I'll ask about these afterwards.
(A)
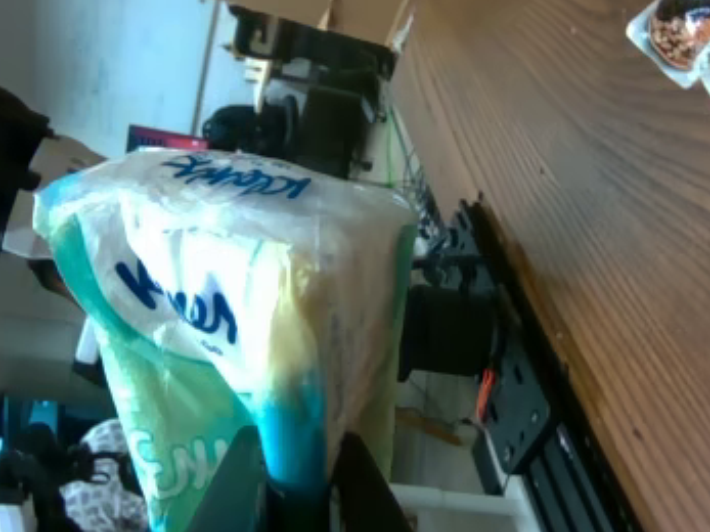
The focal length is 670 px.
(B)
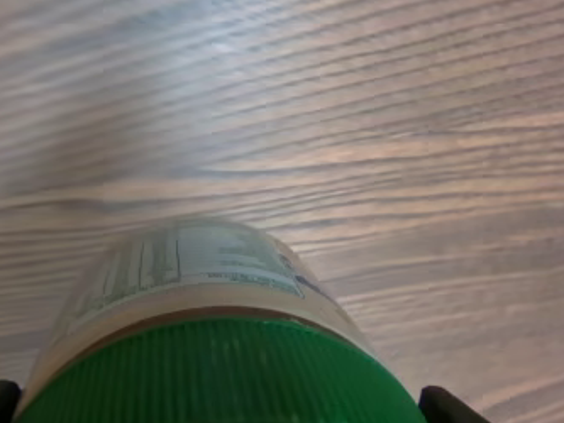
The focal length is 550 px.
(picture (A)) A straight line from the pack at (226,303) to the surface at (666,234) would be 35.9 cm long.
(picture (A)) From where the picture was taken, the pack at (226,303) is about 8.5 cm away.
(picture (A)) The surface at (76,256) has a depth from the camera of 9.6 cm.
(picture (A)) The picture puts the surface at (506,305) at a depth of 49.8 cm.
